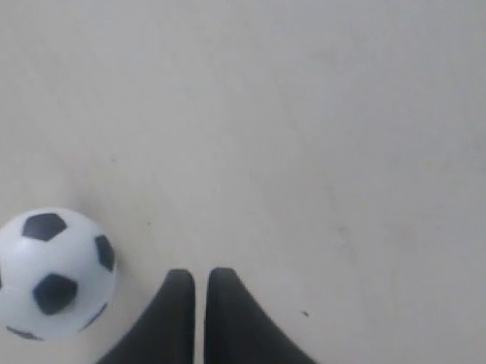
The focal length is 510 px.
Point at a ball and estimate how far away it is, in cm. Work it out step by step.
Pixel: (50, 274)
Edges: (48, 209), (48, 338)
Span in pixels = 338 − 209 = 129 px
True span ≈ 3.2 cm
Distance from the camera = focal length × true span ÷ span in pixels = 510 × 3.2 ÷ 129 = 12.7 cm
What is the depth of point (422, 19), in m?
0.11
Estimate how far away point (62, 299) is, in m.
0.12
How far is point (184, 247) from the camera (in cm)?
14.7
